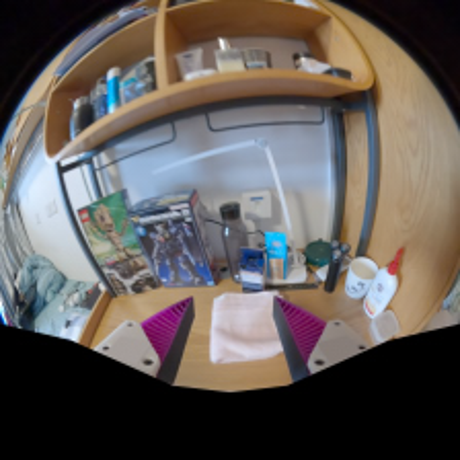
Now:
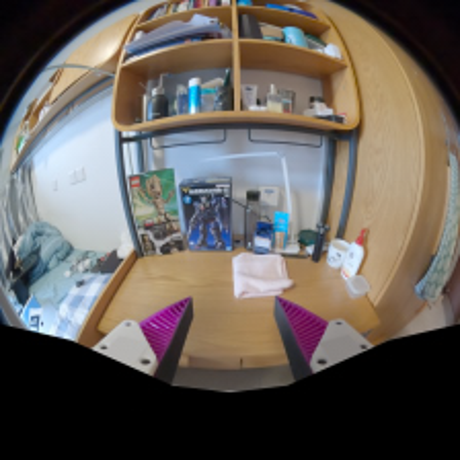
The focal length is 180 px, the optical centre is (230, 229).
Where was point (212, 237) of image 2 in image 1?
[185, 272]
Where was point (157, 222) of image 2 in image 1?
[118, 260]
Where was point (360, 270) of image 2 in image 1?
[389, 304]
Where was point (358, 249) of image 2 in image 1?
[389, 279]
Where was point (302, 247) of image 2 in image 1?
[311, 271]
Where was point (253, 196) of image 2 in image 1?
[230, 212]
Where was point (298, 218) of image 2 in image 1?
[304, 228]
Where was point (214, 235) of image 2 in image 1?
[187, 270]
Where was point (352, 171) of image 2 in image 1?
[375, 156]
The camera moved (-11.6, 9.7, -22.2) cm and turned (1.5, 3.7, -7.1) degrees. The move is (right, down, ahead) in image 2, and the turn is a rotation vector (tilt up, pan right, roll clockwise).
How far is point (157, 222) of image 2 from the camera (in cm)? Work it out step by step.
In image 1: (118, 260)
Lens distortion: too large to triangulate
Depth by eye: about 71.5 cm
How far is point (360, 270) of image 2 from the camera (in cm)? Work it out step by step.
In image 1: (389, 304)
Lens distortion: too large to triangulate
Depth by eye: about 53.9 cm
